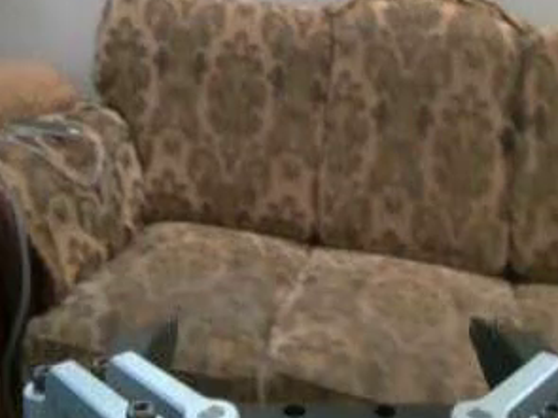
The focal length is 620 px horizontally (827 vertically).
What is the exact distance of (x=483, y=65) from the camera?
65.05 inches

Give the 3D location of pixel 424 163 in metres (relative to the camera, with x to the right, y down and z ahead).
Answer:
(0.399, -0.097, 1.684)

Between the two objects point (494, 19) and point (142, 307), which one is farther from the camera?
point (494, 19)

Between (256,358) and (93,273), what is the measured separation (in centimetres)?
48.0

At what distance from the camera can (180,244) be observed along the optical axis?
1.672 meters

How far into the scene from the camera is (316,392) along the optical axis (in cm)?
120.5

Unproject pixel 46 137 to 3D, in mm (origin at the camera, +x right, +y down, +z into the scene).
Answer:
(-595, -141, 1581)

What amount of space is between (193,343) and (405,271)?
1.988 feet

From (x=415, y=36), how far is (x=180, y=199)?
0.760 metres

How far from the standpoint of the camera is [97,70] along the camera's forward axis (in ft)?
6.151

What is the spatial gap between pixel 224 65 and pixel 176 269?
516 millimetres

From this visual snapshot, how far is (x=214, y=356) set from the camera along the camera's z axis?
1.271 meters

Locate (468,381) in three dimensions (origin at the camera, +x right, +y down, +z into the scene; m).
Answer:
(0.363, 0.245, 1.202)

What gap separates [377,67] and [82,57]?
1104 mm

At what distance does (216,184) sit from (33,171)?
52.1 centimetres

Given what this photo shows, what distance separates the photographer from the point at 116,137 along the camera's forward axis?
1.810 metres

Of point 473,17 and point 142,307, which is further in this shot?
point 473,17

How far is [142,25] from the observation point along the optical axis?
1.837 m

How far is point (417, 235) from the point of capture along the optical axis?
5.548 ft

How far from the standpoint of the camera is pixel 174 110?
182.5cm

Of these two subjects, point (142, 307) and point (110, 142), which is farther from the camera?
point (110, 142)
